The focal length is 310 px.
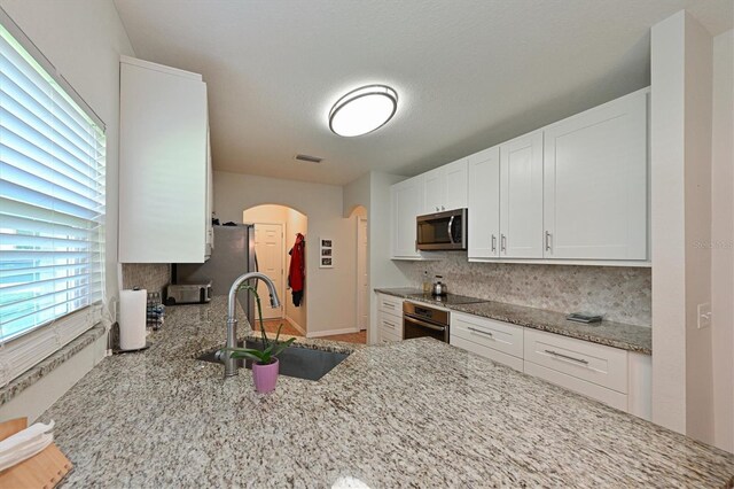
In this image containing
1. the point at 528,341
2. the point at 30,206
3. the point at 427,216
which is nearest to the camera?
the point at 30,206

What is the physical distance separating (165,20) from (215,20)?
24 centimetres

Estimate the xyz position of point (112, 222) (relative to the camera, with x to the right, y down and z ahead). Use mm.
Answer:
(-1143, -101, 1386)

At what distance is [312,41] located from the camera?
1609 mm

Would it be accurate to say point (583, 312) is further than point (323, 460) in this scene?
Yes

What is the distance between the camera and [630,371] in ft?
5.32

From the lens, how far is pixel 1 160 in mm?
674

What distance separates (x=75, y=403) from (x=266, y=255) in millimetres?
5426

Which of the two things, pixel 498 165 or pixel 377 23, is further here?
pixel 498 165

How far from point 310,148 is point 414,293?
2048 mm

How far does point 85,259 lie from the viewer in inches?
43.8

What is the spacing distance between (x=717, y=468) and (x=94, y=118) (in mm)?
2044

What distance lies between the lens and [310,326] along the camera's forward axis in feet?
15.6

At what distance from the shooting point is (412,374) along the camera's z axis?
1122 mm

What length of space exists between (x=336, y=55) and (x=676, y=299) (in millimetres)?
2053

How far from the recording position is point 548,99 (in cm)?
213

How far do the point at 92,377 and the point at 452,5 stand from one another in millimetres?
2037

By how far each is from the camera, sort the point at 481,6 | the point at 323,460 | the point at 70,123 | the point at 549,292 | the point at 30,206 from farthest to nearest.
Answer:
the point at 549,292 > the point at 481,6 > the point at 70,123 > the point at 30,206 > the point at 323,460

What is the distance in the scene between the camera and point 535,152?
7.66 feet

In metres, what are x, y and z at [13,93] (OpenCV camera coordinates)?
(-0.82, -0.35, 0.71)

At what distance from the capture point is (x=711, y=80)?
1.55 metres

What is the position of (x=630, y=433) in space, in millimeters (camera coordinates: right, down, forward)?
(657, 471, 769)
